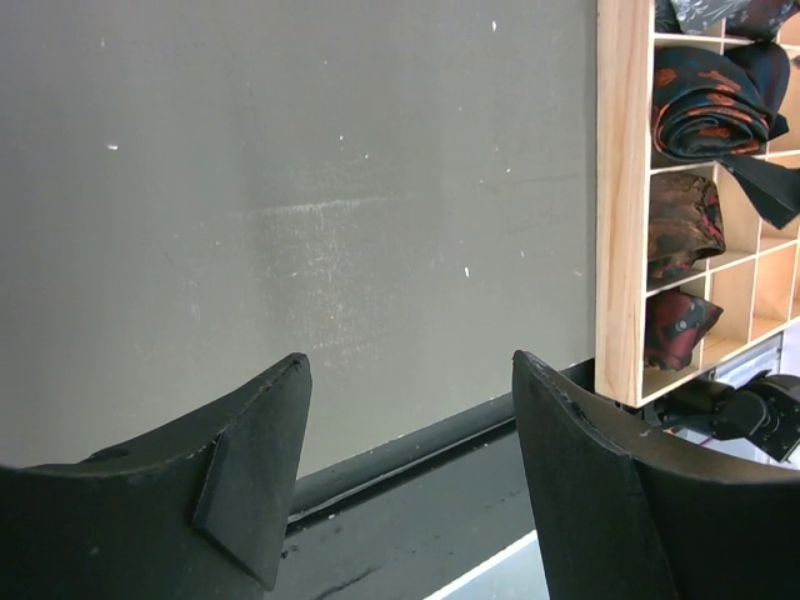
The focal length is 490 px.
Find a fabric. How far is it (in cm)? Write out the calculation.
Pixel: (679, 321)
Edge pixels: (661, 369), (689, 295)
Size in pixels = sqrt((689 - 661)**2 + (369 - 295)**2) = 79 px
True size ~ 7.1 cm
Distance from the camera = focal length * true size / size in pixels = 490 * 7.1 / 79 = 44.0 cm
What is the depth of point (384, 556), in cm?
38.8
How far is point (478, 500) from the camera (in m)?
0.44
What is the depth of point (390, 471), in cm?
38.8
